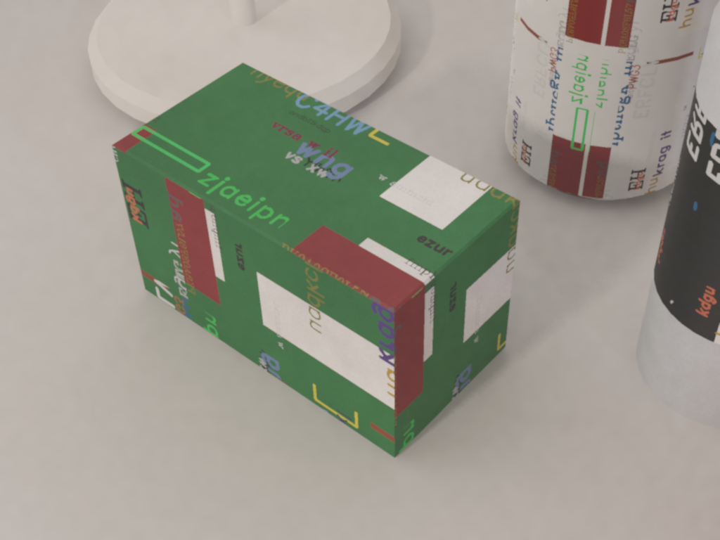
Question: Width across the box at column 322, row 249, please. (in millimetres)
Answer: 96

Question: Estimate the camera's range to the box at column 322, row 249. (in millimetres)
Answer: 337

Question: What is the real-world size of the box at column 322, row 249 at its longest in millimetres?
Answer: 148

